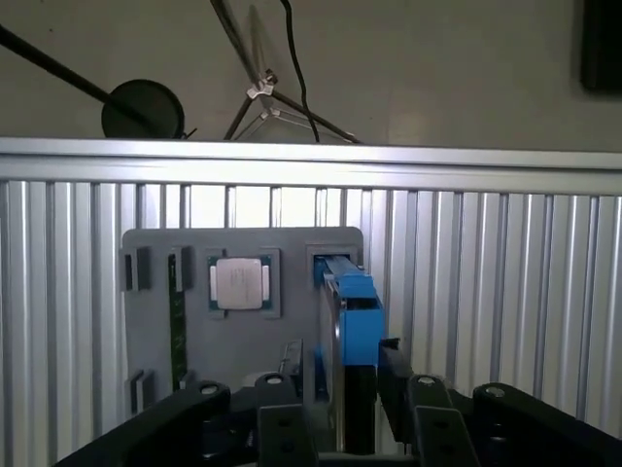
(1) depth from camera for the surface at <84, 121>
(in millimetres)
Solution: approximately 1159 millimetres
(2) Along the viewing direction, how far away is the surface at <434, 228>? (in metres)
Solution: approximately 0.336 metres
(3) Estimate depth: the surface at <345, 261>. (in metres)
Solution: approximately 0.281 metres
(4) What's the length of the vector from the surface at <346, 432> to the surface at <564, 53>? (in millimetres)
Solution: approximately 1373 millimetres
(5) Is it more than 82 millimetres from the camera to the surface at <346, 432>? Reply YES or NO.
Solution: YES
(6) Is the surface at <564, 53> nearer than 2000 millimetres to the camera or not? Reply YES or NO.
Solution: YES
